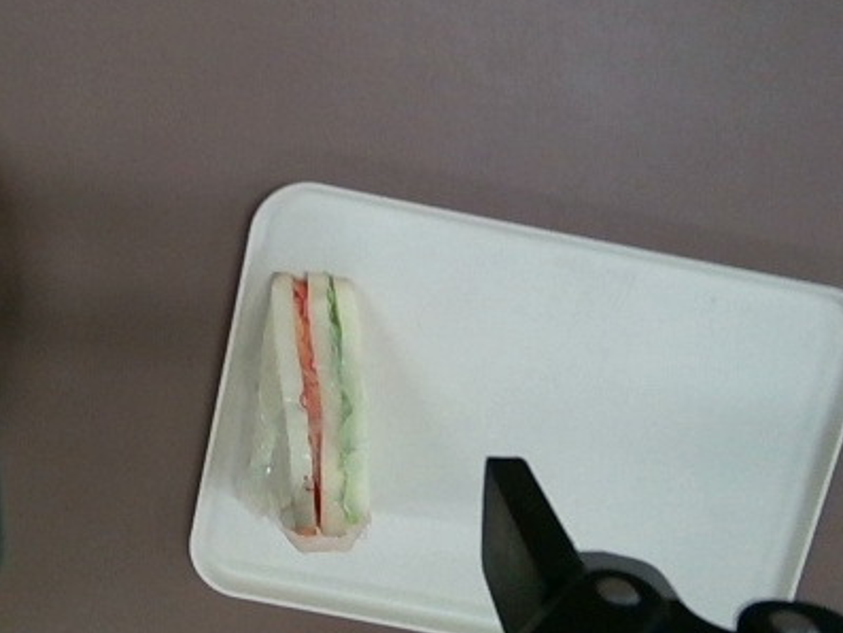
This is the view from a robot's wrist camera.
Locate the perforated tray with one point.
not visible
In a straight line, how far is the tray at <646, 402> from the fingertips, in centimetres?
40.9
Which direction and how far sideways to align the fingertips with the sandwich at <319, 415>, in centimetres?
right: 1.9
